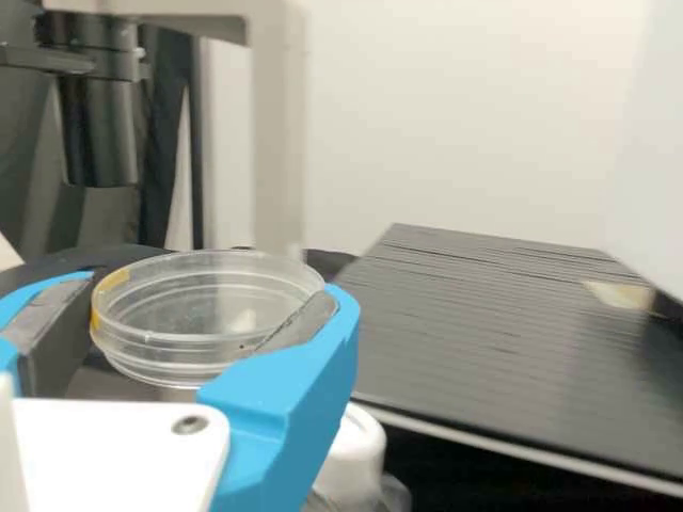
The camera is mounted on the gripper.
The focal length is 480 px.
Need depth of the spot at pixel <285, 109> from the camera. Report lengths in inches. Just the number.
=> 10.7
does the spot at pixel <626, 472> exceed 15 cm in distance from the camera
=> Yes
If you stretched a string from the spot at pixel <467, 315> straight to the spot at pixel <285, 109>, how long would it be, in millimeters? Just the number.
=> 238
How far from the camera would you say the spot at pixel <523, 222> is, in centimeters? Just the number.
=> 86.7
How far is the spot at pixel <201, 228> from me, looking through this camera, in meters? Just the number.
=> 1.041
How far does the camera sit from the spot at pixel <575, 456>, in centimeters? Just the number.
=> 24.8
